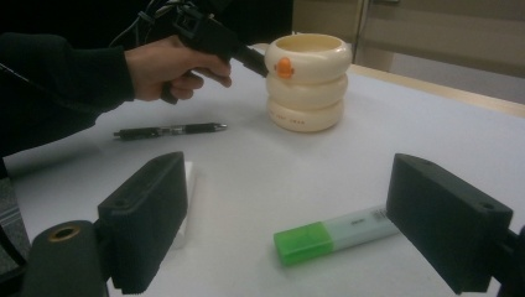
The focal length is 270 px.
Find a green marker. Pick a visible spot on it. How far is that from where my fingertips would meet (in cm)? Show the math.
Where the fingertips would meet: pixel (283, 169), depth: about 11.2 cm
Green marker: pixel (334, 234), depth: about 20.3 cm
Ahead = object depth - fingertip depth = 20.3 - 11.2 = 9.1 cm
Right of the fingertips: about 4.7 cm
Down from the fingertips: about 5.6 cm
Total distance = sqrt(ahead^2 + right^2 + down^2) = sqrt(9.1^2 + 4.7^2 + 5.6^2) = 11.7 cm
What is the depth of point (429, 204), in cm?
8.1
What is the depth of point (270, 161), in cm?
30.0
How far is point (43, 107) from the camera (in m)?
0.26
